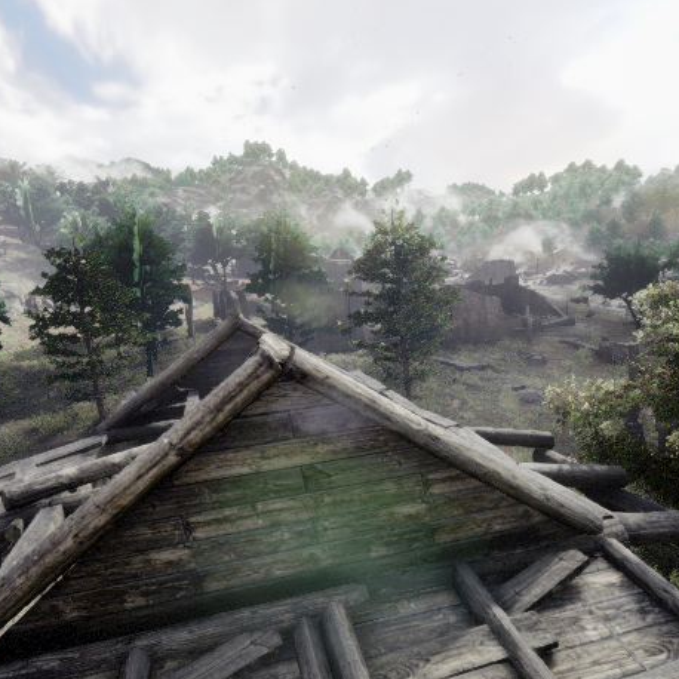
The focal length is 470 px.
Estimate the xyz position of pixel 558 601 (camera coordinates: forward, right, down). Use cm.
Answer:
(597, 270, 327)

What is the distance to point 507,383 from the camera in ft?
113

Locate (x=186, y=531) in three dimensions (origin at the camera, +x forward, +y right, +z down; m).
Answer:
(5.40, -1.81, 2.26)

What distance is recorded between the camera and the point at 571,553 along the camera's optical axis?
641 centimetres

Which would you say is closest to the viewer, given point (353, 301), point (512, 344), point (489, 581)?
point (489, 581)

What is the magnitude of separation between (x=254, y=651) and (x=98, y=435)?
417 inches

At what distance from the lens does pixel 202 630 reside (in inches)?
208

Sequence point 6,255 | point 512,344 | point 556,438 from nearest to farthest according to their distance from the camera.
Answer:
point 556,438, point 512,344, point 6,255

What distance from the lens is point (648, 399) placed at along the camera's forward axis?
10.7 m

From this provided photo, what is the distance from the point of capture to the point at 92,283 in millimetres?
21959

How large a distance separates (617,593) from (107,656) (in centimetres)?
617

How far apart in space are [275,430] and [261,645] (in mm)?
2308

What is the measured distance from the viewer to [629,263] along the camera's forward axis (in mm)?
50804

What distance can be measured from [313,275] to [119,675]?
1093 inches

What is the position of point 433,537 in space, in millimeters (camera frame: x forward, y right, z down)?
(6266, 1225, 2626)

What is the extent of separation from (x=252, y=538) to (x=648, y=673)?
4.45 m

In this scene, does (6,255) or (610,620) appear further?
(6,255)

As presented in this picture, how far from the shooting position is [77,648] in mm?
5060

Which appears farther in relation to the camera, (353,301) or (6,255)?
(6,255)

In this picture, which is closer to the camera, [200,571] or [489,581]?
[200,571]

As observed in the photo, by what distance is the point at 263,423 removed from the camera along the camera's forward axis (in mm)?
5491

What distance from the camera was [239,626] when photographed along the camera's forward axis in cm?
534

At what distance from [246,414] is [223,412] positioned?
292 mm
